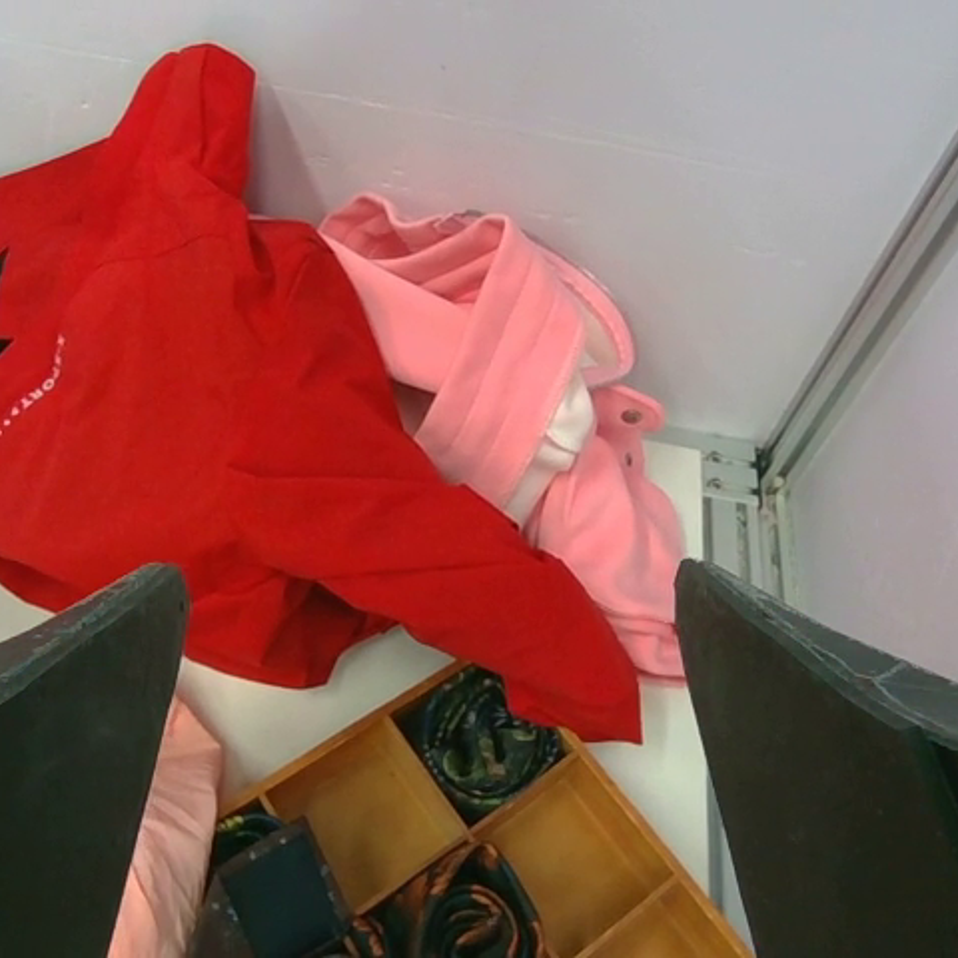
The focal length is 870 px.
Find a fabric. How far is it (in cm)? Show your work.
Position in the image: (495, 324)
Edges: (445, 215), (647, 671)
Size in the image = sqrt((647 - 445)**2 + (671 - 215)**2) = 499 px
Actual size ~ 31.6 cm
Depth = focal length * actual size / size in the image = 870 * 31.6 / 499 = 55.1 cm
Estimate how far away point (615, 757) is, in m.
0.561
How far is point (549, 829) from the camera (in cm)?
50.3
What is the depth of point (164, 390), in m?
0.503
